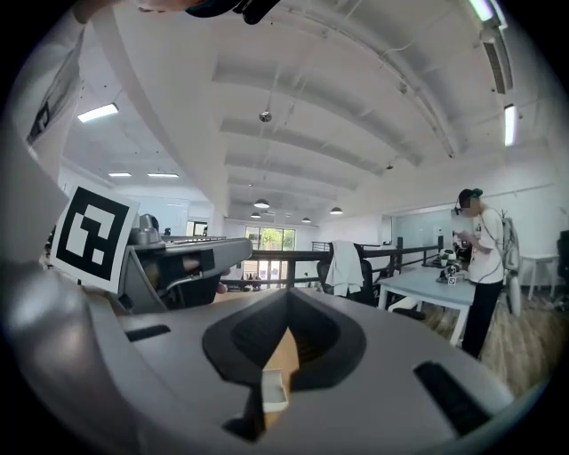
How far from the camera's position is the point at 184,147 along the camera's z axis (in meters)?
1.58

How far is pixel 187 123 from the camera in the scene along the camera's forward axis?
4.578 ft

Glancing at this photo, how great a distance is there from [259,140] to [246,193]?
2874mm

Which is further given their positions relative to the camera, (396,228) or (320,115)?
(396,228)

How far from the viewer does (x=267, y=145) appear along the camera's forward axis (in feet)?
11.50

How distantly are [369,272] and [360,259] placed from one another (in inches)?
5.73

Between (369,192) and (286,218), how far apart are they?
3813 mm

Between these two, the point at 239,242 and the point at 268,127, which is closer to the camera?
the point at 239,242

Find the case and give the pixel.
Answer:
[274, 392]

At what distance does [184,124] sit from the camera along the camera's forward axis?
135.0 centimetres

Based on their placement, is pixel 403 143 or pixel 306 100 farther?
pixel 403 143

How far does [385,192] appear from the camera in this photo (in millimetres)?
3934

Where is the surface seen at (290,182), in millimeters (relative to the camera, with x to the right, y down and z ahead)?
(65, -1712, 5412)

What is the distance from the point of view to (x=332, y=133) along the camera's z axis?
112.86 inches

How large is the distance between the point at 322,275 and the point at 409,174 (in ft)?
14.82

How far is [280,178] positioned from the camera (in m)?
5.13

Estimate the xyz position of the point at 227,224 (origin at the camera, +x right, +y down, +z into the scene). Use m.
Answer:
(-2.835, 0.015, 5.884)

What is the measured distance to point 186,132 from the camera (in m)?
1.48
